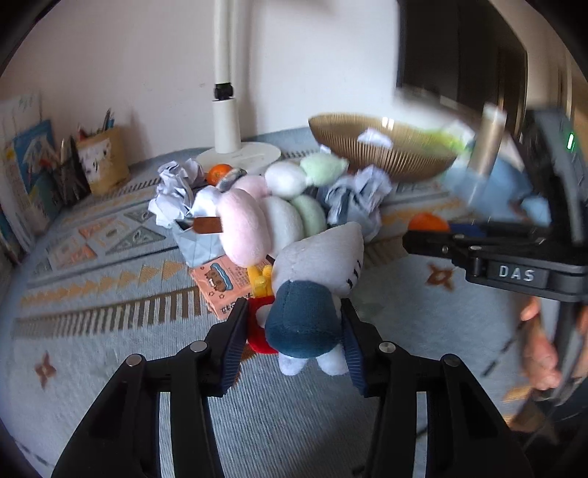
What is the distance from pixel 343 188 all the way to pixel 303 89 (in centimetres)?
34.5

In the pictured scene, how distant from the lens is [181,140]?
14.86 inches

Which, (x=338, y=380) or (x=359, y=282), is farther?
(x=359, y=282)

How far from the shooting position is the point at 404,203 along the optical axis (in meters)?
0.274

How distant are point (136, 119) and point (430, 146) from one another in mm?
576

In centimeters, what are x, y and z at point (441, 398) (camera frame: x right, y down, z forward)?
(4.9, 5.0, 4.9)

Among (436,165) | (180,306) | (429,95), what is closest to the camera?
(180,306)

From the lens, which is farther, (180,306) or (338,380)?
(180,306)

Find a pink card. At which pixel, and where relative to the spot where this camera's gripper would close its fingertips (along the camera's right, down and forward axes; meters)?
[224,287], offset (-0.045, -0.007, 0.015)

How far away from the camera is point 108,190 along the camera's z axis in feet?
0.971

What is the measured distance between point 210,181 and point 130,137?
25.9 centimetres

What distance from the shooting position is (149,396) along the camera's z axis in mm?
52

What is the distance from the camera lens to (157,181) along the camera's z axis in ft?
1.059

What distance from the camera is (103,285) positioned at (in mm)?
161

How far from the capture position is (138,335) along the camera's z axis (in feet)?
0.432

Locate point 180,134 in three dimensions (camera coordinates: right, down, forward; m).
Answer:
(-0.219, -0.221, 0.370)

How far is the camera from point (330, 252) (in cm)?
10.9

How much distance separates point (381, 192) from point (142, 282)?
0.784ft
